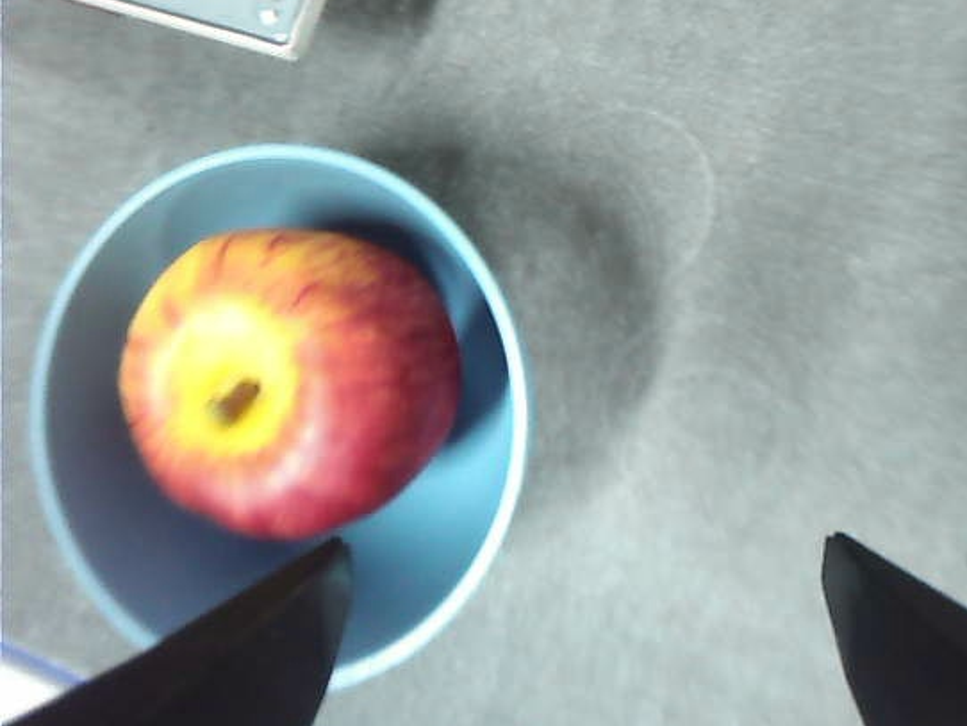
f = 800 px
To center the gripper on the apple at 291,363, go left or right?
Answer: Left, I think.
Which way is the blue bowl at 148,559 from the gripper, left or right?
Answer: Should be left.
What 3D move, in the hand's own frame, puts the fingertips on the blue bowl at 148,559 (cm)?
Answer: Move 10.7 centimetres left, 4.2 centimetres down and 6.2 centimetres forward.
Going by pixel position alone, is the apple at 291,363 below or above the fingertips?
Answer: In the picture, the apple at 291,363 is above the fingertips.
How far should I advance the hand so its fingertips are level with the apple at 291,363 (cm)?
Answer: The apple at 291,363: 5.2 centimetres.
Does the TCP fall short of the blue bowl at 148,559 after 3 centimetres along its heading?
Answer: yes
